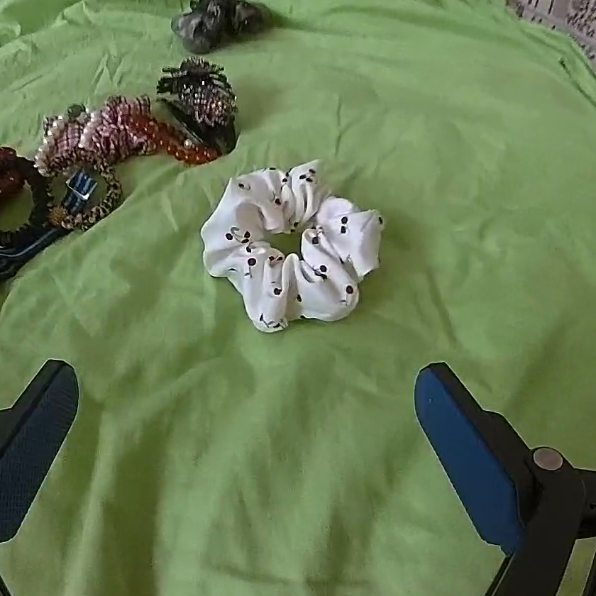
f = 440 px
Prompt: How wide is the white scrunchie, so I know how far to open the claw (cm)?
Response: It measures about 8.1 centimetres.

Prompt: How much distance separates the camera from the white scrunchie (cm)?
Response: 18.8 centimetres or so.

